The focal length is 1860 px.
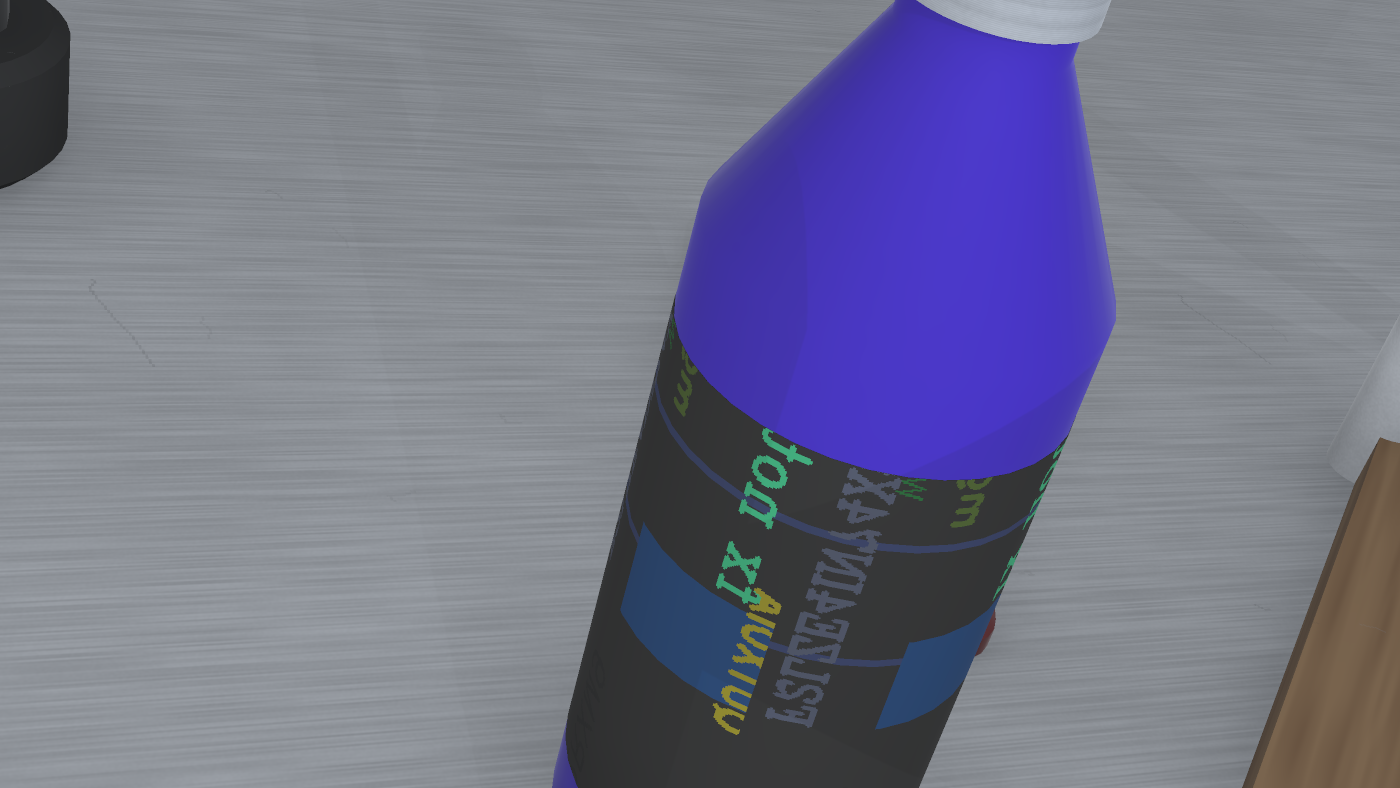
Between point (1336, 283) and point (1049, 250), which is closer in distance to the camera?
point (1049, 250)

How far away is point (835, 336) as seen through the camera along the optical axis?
0.828 ft

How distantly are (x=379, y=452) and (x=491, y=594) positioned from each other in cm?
4.9

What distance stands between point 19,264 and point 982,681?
0.243 m

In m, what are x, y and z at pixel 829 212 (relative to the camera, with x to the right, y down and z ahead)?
(0.018, -0.025, 0.253)

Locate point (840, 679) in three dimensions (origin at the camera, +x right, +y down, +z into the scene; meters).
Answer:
(0.022, 0.044, 0.285)

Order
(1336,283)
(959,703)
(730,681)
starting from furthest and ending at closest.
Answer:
(1336,283) → (959,703) → (730,681)

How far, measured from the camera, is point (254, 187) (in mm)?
488

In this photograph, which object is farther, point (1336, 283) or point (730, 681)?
point (1336, 283)

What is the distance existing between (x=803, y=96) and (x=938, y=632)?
0.278 feet

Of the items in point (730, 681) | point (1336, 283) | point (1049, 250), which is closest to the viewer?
point (1049, 250)

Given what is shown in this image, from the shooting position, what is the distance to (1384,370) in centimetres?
47.6

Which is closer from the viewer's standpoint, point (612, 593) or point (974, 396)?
point (974, 396)

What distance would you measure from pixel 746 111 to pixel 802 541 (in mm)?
336

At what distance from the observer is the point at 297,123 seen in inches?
20.47

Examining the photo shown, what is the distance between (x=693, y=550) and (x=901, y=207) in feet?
0.214

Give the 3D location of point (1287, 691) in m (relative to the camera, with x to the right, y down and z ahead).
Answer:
(0.124, 0.063, 0.391)

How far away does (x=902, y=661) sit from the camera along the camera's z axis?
0.286 m

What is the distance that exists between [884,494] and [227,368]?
21.0cm

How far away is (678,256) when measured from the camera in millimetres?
508

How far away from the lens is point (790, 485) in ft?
0.875

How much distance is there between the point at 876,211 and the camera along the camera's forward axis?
0.822ft

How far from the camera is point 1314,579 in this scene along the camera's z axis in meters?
0.452
